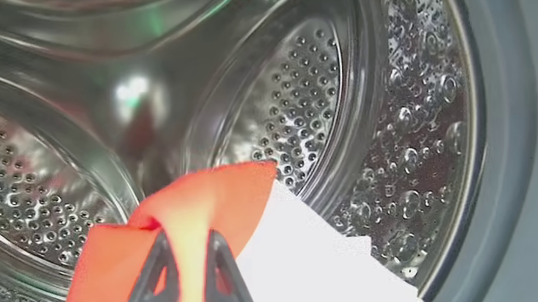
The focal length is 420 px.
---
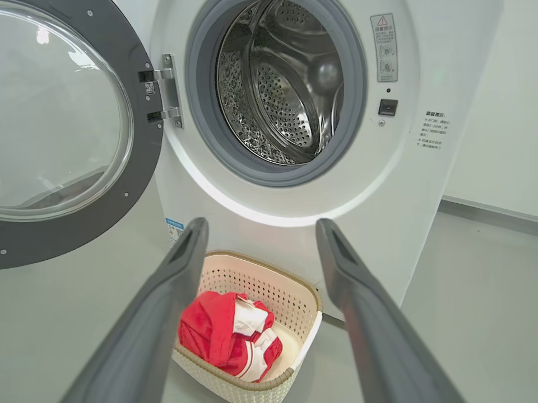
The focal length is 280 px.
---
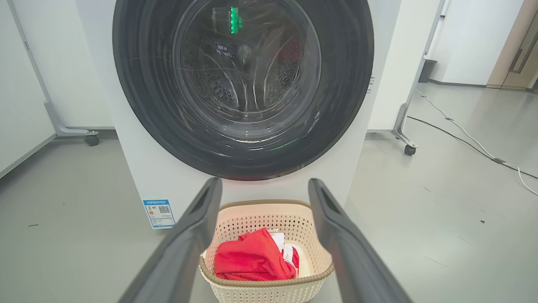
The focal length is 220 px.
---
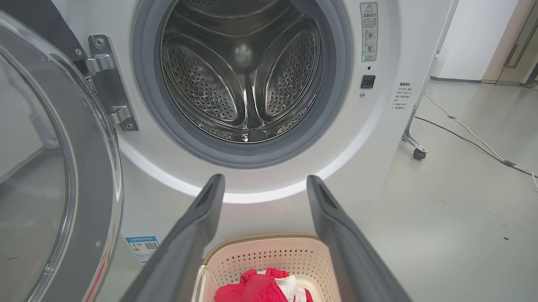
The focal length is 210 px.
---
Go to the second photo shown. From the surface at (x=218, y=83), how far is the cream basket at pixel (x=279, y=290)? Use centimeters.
43.9
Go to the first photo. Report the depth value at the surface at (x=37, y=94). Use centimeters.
38.5
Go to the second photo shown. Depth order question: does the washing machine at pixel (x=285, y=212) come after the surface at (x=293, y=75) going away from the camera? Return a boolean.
false
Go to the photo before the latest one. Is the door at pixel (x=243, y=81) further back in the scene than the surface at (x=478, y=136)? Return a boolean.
false
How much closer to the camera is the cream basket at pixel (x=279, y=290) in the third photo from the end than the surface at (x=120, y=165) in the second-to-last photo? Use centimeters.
37.4
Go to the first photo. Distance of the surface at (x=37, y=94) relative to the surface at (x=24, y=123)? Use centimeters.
3.3
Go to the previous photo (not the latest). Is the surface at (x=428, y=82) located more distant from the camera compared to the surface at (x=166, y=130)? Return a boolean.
true
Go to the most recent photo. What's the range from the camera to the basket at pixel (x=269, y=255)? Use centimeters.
46.5
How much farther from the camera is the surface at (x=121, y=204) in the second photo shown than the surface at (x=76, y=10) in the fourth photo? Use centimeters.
24.7
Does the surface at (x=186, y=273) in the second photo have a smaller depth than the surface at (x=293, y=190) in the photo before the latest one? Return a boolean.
true
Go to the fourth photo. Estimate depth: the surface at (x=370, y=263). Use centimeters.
6.1
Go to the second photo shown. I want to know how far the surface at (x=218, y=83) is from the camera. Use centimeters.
55.6
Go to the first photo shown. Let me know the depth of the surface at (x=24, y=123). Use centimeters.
38.9
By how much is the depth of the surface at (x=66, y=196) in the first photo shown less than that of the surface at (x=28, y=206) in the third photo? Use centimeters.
28.7
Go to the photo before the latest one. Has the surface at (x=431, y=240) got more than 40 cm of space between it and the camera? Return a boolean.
true
